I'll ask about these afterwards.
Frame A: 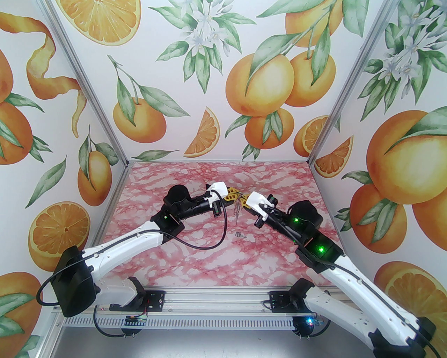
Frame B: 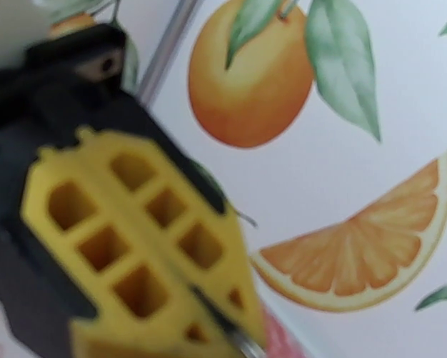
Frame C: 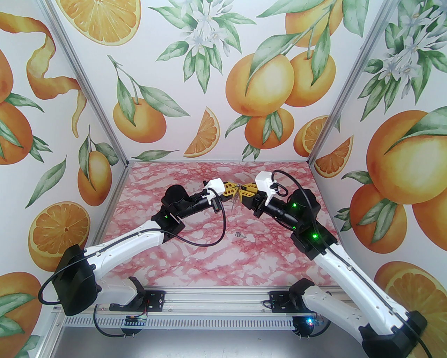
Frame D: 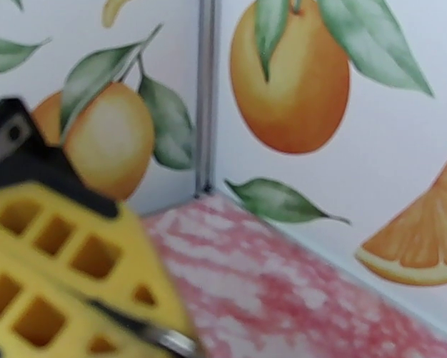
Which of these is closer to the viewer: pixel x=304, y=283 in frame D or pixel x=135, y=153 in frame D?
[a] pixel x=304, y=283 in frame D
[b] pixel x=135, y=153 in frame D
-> [a]
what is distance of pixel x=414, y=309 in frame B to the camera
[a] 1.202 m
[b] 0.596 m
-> [b]
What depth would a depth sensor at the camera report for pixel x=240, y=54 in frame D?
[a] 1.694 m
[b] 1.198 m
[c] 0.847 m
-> [c]
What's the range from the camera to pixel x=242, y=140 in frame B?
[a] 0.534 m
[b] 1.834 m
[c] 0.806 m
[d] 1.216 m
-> [c]
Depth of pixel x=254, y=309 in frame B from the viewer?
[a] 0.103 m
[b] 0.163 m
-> [a]
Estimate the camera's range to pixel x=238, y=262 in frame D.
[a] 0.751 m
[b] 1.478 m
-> [a]
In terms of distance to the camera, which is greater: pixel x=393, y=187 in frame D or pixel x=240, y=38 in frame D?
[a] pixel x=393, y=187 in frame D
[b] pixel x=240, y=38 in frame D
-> [b]
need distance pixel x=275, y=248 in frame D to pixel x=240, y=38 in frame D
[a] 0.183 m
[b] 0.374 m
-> [b]
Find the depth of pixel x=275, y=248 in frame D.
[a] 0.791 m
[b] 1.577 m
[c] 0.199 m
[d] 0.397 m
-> [a]
